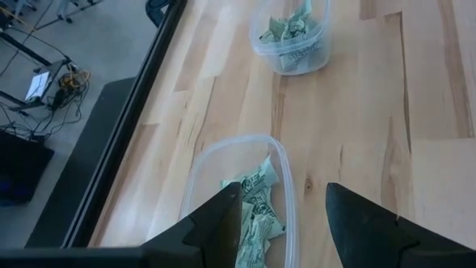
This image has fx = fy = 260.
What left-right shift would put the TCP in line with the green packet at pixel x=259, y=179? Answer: left: 1.2 centimeters
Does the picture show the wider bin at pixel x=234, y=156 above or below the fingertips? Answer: above
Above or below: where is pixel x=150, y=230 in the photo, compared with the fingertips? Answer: below
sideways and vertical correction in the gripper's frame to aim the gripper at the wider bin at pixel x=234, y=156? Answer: left: 4.0 centimeters / down: 5.2 centimeters
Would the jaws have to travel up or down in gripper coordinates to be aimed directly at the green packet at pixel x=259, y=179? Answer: down
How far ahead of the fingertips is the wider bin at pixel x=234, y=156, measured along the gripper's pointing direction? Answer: 17.2 centimeters
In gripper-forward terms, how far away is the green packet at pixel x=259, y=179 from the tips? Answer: 11.2 centimeters
